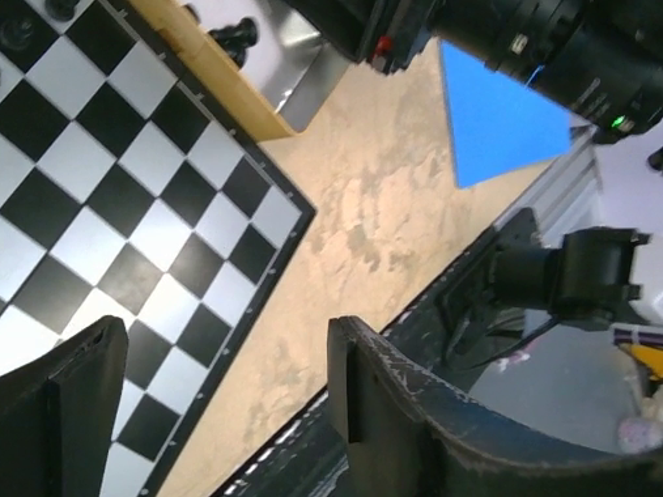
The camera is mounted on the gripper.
(1) Which is the more faraway one, pixel [111, 228] or pixel [467, 277]?
Solution: Looks like pixel [467, 277].
(2) Would pixel [453, 400] be farther from the viewpoint than pixel [330, 434]?
Solution: No.
(3) quick q: pixel [234, 20] farther from cam than pixel [60, 463]?
Solution: Yes.
(4) Camera distance of pixel [164, 237]?
Solution: Roughly 324 millimetres from the viewpoint.
(5) Work out how far pixel [453, 400] is from pixel [111, 228].
Solution: Approximately 253 millimetres.
(6) Distance of pixel [60, 463] relative to pixel [234, 20]?
Solution: ~338 millimetres
